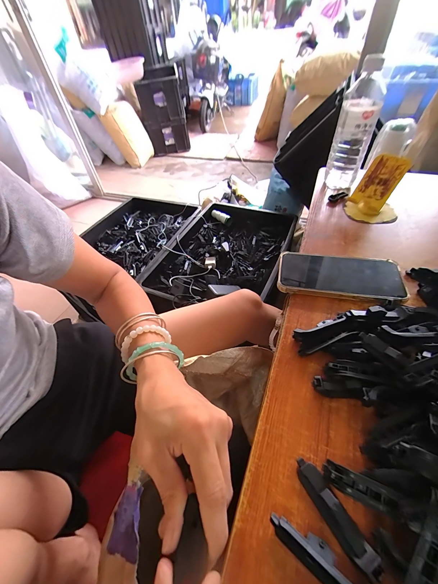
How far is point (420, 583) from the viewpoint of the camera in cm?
15.0

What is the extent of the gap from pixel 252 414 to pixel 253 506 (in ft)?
0.49

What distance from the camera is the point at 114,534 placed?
0.706 ft

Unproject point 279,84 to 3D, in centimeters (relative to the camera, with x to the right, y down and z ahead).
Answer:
(53.7, -185.0, 210.9)

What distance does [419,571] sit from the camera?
15.1 centimetres

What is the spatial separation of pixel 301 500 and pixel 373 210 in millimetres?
454

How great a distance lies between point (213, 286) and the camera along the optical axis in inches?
28.21

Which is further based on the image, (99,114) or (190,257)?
(99,114)

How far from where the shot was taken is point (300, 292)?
1.108 ft

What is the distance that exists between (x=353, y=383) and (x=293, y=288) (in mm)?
141

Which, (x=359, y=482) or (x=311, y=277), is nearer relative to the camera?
(x=359, y=482)

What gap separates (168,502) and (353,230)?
1.527 feet

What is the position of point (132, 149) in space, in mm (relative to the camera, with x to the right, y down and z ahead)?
(-816, -1342, 2231)

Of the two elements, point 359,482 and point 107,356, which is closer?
point 359,482

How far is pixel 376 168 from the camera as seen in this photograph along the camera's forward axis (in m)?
0.42

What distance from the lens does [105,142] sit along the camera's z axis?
2.34 metres

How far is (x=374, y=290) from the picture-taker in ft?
1.05

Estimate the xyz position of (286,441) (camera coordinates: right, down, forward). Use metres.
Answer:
(0.064, 0.141, 0.224)

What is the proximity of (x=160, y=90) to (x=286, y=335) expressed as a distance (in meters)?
2.73

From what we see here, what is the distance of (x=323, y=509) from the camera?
18.7 centimetres

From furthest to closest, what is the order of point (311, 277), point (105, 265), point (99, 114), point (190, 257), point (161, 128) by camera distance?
point (161, 128) > point (99, 114) > point (190, 257) > point (311, 277) > point (105, 265)

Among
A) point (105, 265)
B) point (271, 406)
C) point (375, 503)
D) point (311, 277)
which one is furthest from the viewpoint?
point (311, 277)

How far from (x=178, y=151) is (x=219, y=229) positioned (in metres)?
1.94
